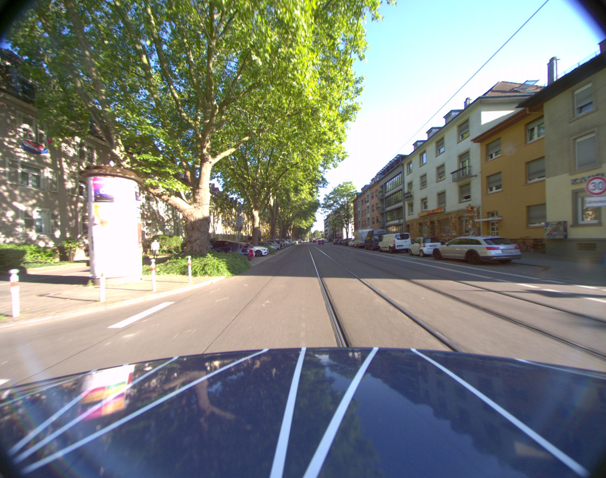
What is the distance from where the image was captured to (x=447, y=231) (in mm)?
24317

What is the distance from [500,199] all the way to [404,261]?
10.9 meters

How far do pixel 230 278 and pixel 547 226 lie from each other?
1861 centimetres

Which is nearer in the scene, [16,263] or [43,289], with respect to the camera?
[43,289]

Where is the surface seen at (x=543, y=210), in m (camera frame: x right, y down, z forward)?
(16.06, -2.05, 14.26)

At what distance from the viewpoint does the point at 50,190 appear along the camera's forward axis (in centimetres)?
1445

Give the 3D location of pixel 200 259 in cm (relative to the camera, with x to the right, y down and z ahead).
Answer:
(-530, 92, 1082)

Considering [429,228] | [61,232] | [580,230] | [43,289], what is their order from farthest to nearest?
1. [429,228]
2. [61,232]
3. [580,230]
4. [43,289]

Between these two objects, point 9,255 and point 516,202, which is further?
point 516,202

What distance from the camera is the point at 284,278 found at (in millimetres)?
9150

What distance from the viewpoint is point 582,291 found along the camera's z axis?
5979 mm

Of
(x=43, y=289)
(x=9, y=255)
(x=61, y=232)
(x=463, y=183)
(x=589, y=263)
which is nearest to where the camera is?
(x=43, y=289)

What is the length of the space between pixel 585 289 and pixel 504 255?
14.3 ft

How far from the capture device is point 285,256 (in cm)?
2117

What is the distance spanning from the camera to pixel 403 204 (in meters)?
33.8

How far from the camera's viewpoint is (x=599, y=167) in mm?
10769

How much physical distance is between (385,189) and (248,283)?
39.6 metres

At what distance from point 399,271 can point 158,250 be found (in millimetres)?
19761

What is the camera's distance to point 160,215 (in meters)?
25.4

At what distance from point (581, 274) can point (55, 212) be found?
93.8 ft

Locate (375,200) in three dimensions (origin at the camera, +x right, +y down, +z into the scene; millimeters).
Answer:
(15815, -9020, 46928)

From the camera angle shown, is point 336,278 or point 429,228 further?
point 429,228

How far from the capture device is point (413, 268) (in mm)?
10734
